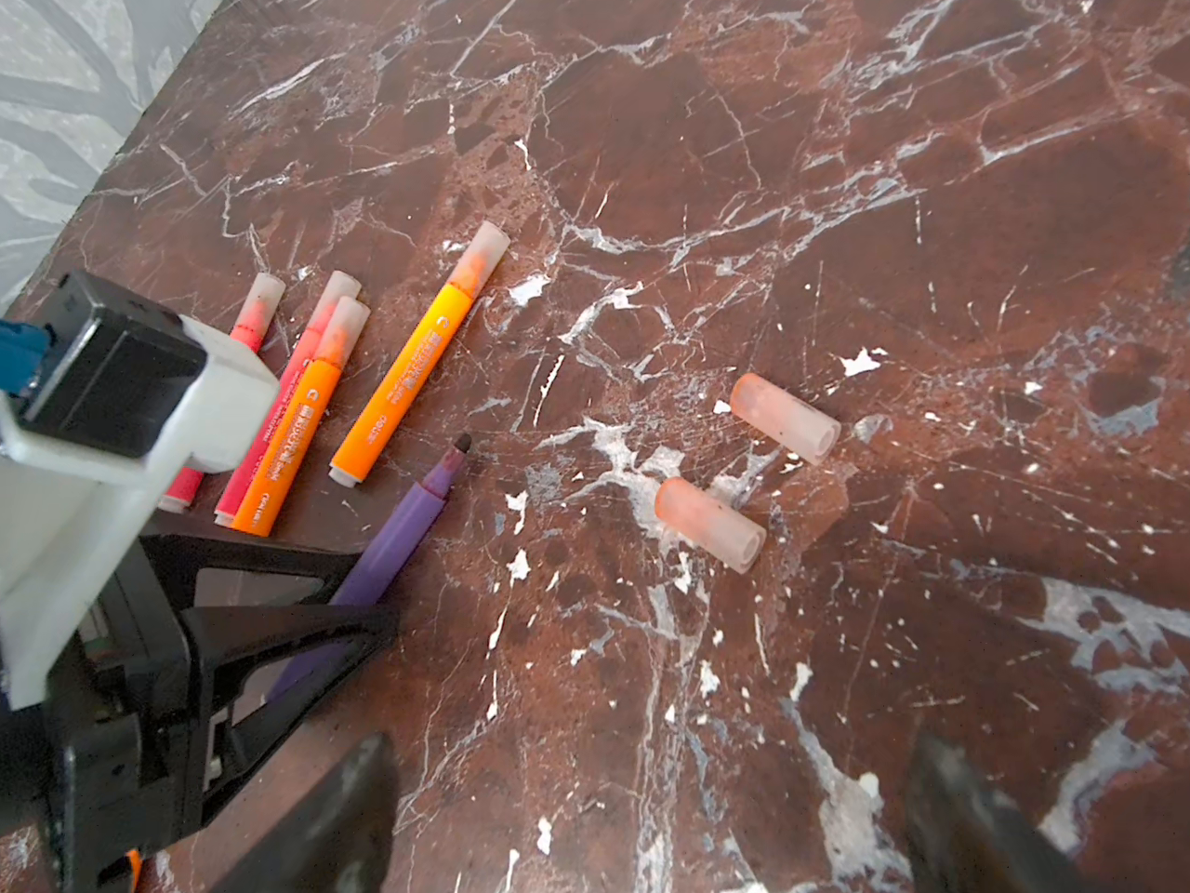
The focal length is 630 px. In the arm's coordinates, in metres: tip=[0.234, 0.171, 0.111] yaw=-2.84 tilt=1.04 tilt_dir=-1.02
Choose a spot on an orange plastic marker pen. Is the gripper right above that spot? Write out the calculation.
Orange plastic marker pen: pixel (360, 449)
Spot straight below the gripper: (782, 773)
Gap right in the image ≈ -0.171 m
Gap up in the image ≈ 0.120 m
Image right, in the arm's axes = (cos(yaw), sin(yaw)) = (cos(-2.84), sin(-2.84)) = (-0.955, -0.297)
Image up, in the arm's axes = (-sin(yaw), cos(yaw)) = (0.297, -0.955)
Move = gap right · image right + gap up · image up = -0.171 · (-0.955, -0.297) + 0.120 · (0.297, -0.955) = (0.199, -0.064) m
Target = tip + move = (0.234, 0.171) + (0.199, -0.064) = (0.433, 0.107) m
Distance to move = √(0.199² + (-0.064)²) = 0.209 m
Lined up (within 0.02 m)? 0.209 ≥ 0.02, so no
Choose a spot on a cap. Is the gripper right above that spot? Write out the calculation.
Cap: pixel (688, 511)
Spot straight below the gripper: (782, 773)
Gap right in the image ≈ -0.021 m
Gap up in the image ≈ 0.071 m
Image right, in the arm's axes = (cos(yaw), sin(yaw)) = (cos(-2.84), sin(-2.84)) = (-0.955, -0.297)
Image up, in the arm's axes = (-sin(yaw), cos(yaw)) = (0.297, -0.955)
Move = gap right · image right + gap up · image up = -0.021 · (-0.955, -0.297) + 0.071 · (0.297, -0.955) = (0.041, -0.062) m
Target = tip + move = (0.234, 0.171) + (0.041, -0.062) = (0.275, 0.109) m
Distance to move = √(0.041² + (-0.062)²) = 0.074 m
Lined up (within 0.02 m)? 0.074 ≥ 0.02, so no
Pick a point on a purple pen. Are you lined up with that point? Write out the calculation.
Purple pen: pixel (384, 557)
Spot straight below the gripper: (782, 773)
Gap right in the image ≈ -0.150 m
Gap up in the image ≈ 0.074 m
Image right, in the arm's axes = (cos(yaw), sin(yaw)) = (cos(-2.84), sin(-2.84)) = (-0.955, -0.297)
Image up, in the arm's axes = (-sin(yaw), cos(yaw)) = (0.297, -0.955)
Move = gap right · image right + gap up · image up = -0.150 · (-0.955, -0.297) + 0.074 · (0.297, -0.955) = (0.165, -0.026) m
Target = tip + move = (0.234, 0.171) + (0.165, -0.026) = (0.399, 0.145) m
Distance to move = √(0.165² + (-0.026)²) = 0.167 m
Lined up (within 0.02 m)? 0.167 ≥ 0.02, so no
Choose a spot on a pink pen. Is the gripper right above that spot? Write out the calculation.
Pink pen: pixel (341, 286)
Spot straight below the gripper: (782, 773)
Gap right in the image ≈ -0.210 m
Gap up in the image ≈ 0.219 m
Image right, in the arm's axes = (cos(yaw), sin(yaw)) = (cos(-2.84), sin(-2.84)) = (-0.955, -0.297)
Image up, in the arm's axes = (-sin(yaw), cos(yaw)) = (0.297, -0.955)
Move = gap right · image right + gap up · image up = -0.210 · (-0.955, -0.297) + 0.219 · (0.297, -0.955) = (0.266, -0.147) m
Target = tip + move = (0.234, 0.171) + (0.266, -0.147) = (0.500, 0.024) m
Distance to move = √(0.266² + (-0.147)²) = 0.304 m
Lined up (within 0.02 m)? 0.304 ≥ 0.02, so no
